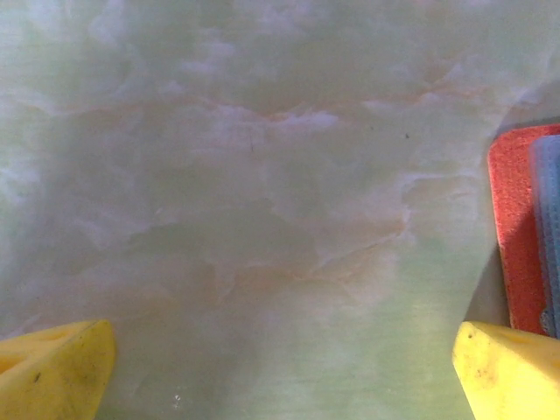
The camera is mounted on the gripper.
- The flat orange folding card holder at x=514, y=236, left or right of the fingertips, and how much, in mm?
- Right: 62 mm.
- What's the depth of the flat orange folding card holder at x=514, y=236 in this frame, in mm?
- 92 mm.
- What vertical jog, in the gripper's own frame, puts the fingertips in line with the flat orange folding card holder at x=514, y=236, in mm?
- Up: 21 mm.
